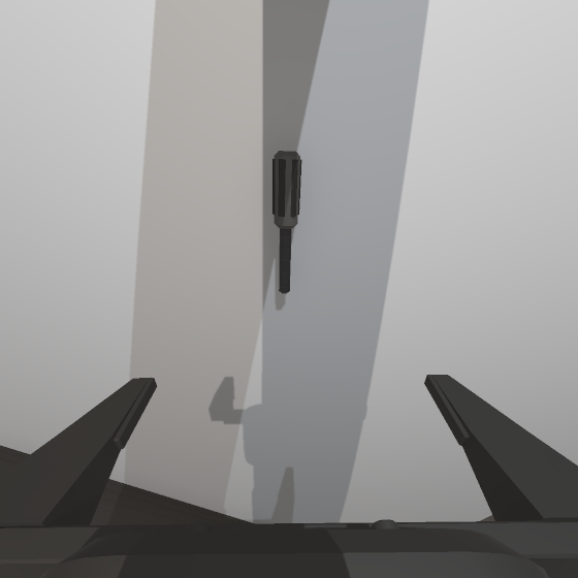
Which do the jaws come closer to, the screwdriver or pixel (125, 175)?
The screwdriver.
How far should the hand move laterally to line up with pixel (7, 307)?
Left: 270 mm.
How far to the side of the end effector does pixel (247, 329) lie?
Left: 42 mm.
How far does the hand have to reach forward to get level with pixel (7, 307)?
Around 139 mm.
